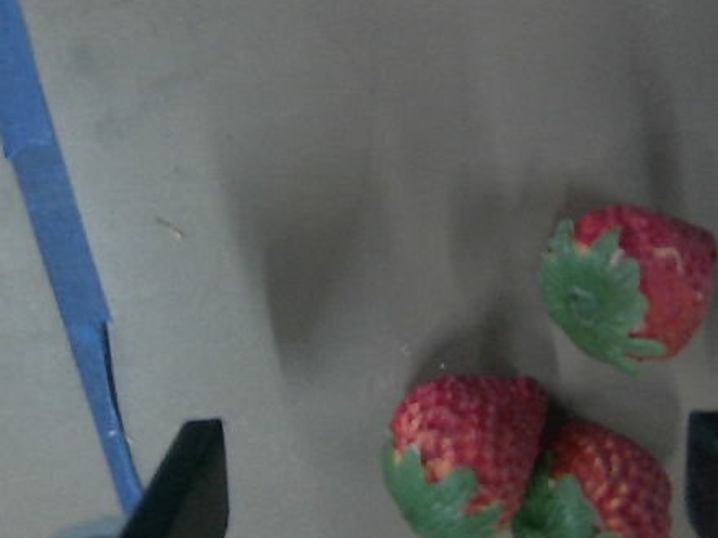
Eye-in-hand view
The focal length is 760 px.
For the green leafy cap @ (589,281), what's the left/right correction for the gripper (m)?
From here, 0.025 m to the right.

